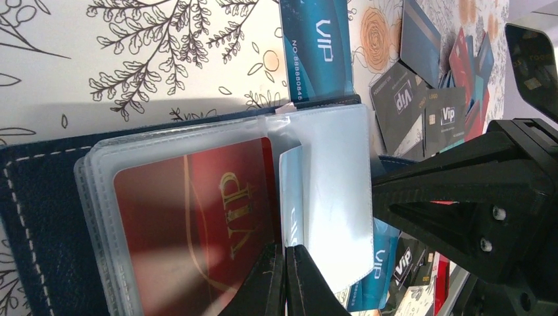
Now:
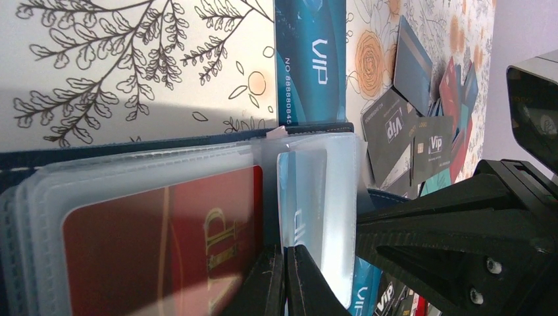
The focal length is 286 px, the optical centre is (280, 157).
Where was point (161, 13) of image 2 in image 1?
[189, 4]
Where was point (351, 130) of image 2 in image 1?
[359, 102]
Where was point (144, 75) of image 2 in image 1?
[179, 57]
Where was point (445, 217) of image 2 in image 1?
[451, 174]
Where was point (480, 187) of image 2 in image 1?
[487, 143]
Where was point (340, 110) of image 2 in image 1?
[347, 85]
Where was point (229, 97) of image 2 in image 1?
[248, 73]
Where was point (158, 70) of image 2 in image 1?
[189, 52]
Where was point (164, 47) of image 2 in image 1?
[192, 33]
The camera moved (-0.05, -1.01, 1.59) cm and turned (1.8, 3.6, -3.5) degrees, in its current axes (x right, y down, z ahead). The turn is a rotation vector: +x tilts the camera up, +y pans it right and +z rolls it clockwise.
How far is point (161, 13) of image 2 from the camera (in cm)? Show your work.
Match in image 1: (189, 4)
Lens distortion: small
With the camera's turn undone = (189, 4) rotated by (-1.8, -3.6, 3.5) degrees = (180, 6)
Disparity in x = 180 − 161 = 19 px
Pixels from centre = 180 − 280 = -100 px
Depth = (focal length × move right − pixels from centre × move ahead) ÷ disparity = (286 × (-0.05) − (-100) × 1.59) ÷ 19 = (-14.3 − (-159)) ÷ 19 = 144.7 ÷ 19 = 7.6 cm
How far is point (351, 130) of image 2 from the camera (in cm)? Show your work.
Match in image 1: (359, 102)
Lens distortion: small
With the camera's turn undone = (359, 102) rotated by (-1.8, -3.6, 3.5) degrees = (342, 116)
Disparity in y = 116 − 130 = -14 px
Pixels from centre = 116 − 157 = -41 px
Depth = (focal length × move down − pixels from centre × move ahead) ÷ disparity = (286 × (-1.01) − (-41) × 1.59) ÷ (-14) = (-288.86 − (-65.19)) ÷ (-14) = -223.67 ÷ (-14) = 16.0 cm
